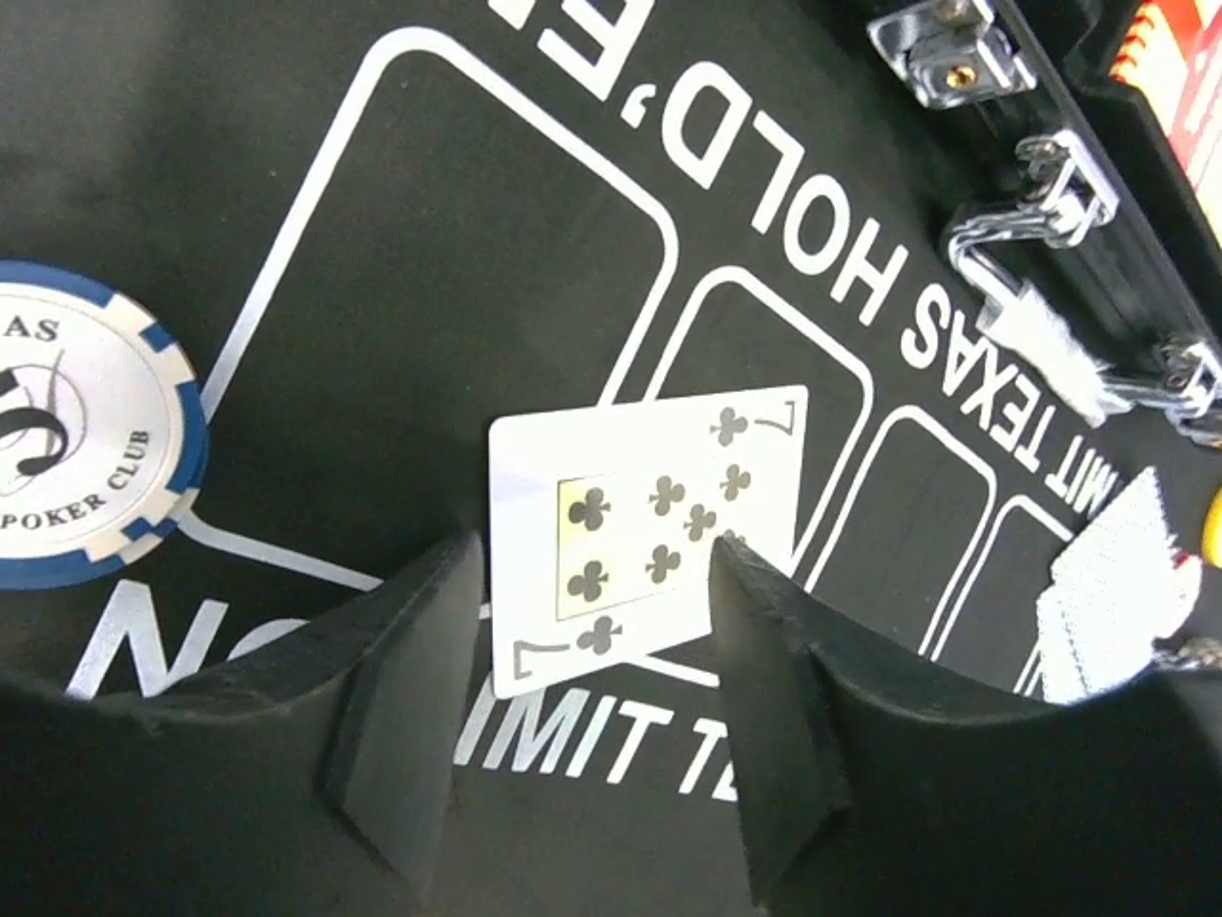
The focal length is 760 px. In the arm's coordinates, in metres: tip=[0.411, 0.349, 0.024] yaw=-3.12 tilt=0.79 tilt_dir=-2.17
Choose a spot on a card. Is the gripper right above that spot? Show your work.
Card: pixel (617, 497)
Where the gripper would land: (558, 529)
Gap right in the image ≈ 0.014 m
Gap up in the image ≈ 0.005 m
Image right, in the arm's axes = (cos(yaw), sin(yaw)) = (cos(-3.12), sin(-3.12)) = (-1.000, -0.022)
Image up, in the arm's axes = (-sin(yaw), cos(yaw)) = (0.022, -1.000)
Move = gap right × image right + gap up × image up = 0.014 × (-1.000, -0.022) + 0.005 × (0.022, -1.000) = (-0.014, -0.005) m
Target = tip + move = (0.411, 0.349) + (-0.014, -0.005) = (0.397, 0.344) m
Distance to move = √((-0.014)² + (-0.005)²) = 0.015 m
Lined up (within 0.02 m)? 0.015 < 0.02, so yes
